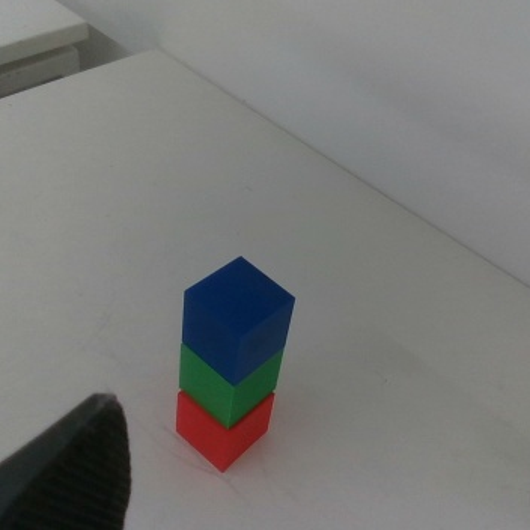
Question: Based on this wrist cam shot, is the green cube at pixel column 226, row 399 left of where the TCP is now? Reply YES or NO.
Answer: YES.

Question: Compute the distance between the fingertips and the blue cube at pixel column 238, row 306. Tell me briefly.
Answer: About 29.8 centimetres straight-line.

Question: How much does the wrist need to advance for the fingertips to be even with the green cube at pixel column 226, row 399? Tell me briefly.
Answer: Around 28.4 centimetres forward.

